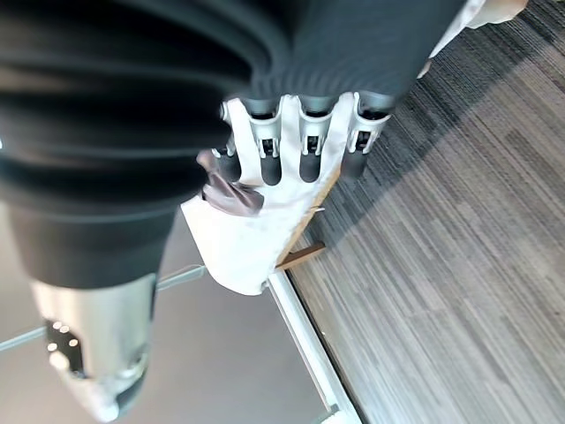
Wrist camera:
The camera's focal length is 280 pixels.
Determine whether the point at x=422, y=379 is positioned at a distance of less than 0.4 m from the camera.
no
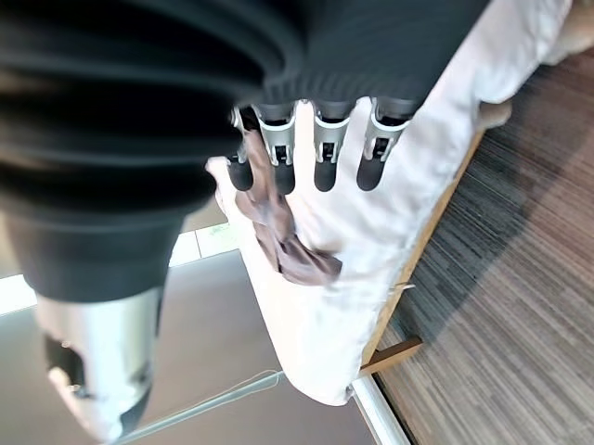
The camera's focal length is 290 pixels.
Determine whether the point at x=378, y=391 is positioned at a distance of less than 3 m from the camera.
yes
